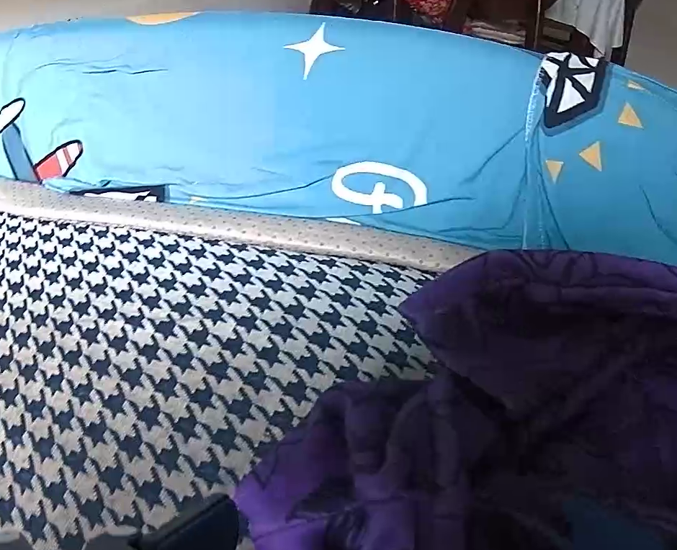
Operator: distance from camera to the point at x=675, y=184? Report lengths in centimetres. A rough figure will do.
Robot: 36 cm
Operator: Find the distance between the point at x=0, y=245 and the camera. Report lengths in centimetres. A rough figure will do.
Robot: 41 cm
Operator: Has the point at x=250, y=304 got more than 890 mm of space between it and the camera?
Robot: No
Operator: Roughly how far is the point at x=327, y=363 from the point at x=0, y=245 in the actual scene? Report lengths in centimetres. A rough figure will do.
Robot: 33 cm
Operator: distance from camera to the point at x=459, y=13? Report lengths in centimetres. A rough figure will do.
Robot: 153 cm
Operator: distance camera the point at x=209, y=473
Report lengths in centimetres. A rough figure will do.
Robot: 25 cm
